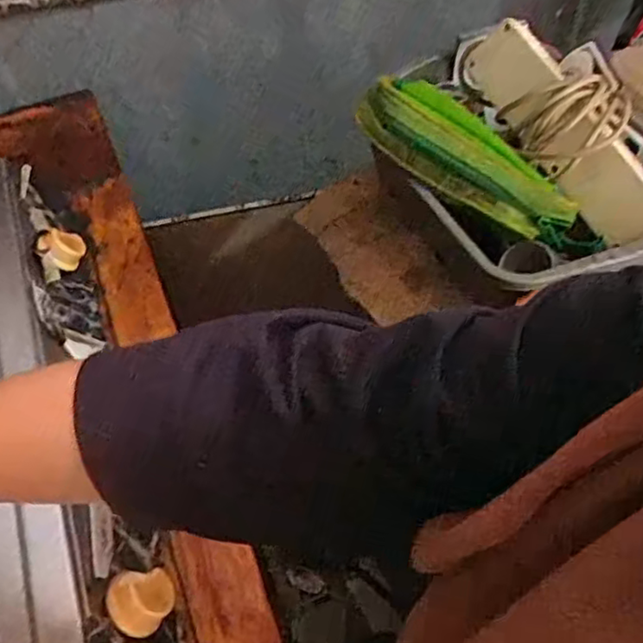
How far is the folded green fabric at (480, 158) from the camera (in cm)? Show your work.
Edges: (373, 84), (569, 226)
True span: about 20.3 cm
Span in pixels = sqrt((569 - 373)^2 + (226 - 84)^2) = 242 px
Focal length: about 650 px
Depth = focal length * true span / span in pixels = 650 * 20.3 / 242 = 54.5 cm
